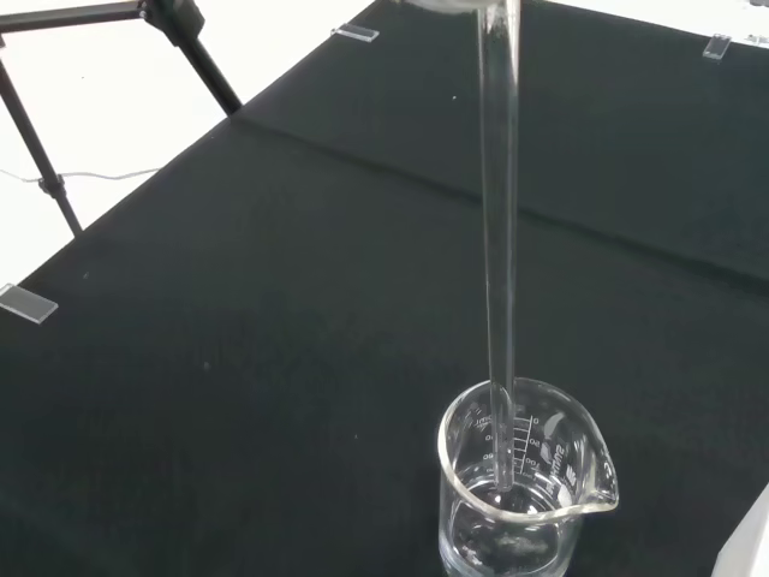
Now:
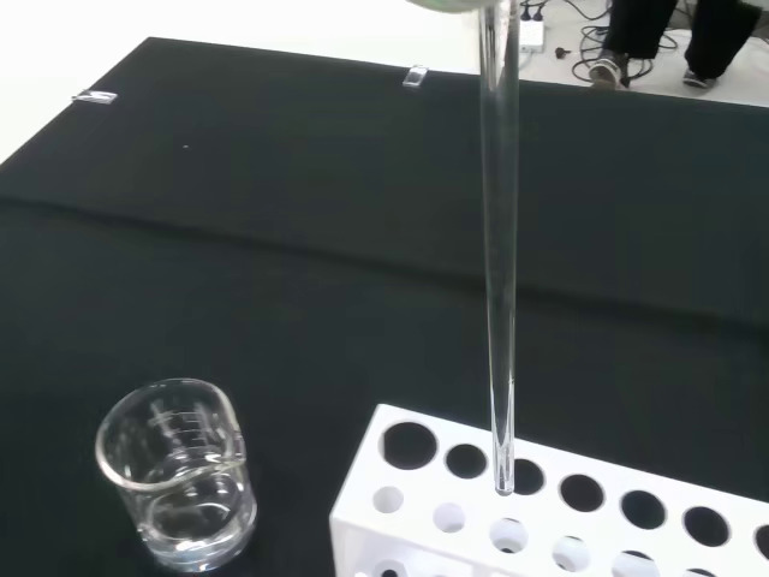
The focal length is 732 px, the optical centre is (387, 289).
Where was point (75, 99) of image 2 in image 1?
[334, 32]
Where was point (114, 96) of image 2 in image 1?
[376, 34]
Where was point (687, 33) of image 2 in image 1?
out of view
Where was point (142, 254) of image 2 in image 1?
[410, 212]
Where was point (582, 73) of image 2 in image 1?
out of view
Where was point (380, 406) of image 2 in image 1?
out of view
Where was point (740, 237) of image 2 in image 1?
out of view
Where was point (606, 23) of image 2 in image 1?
out of view
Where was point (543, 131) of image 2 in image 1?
out of view
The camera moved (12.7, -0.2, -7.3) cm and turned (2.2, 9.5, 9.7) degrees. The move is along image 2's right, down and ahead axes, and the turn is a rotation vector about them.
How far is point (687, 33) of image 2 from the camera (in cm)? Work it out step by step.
Same point in image 1: out of view, so can't triangulate
Estimated depth ≈ 289.0 cm
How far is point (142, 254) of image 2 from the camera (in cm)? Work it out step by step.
Same point in image 1: (410, 212)
Lens distortion: small
Corrected for the turn = (410, 212) rotated by (-2.2, -9.5, -9.7) degrees = (278, 247)
Shift in x = 278 − 142 = 136 px
Pixels from centre = 278 − 387 = -109 px
Depth = (focal length × move right − pixels from centre × move ahead) / shift = (732 × 12.7 − (-109) × (-7.3)) / 136 = (9296.4 − 795.7) / 136 = 8500.7 / 136 = 62.5 cm
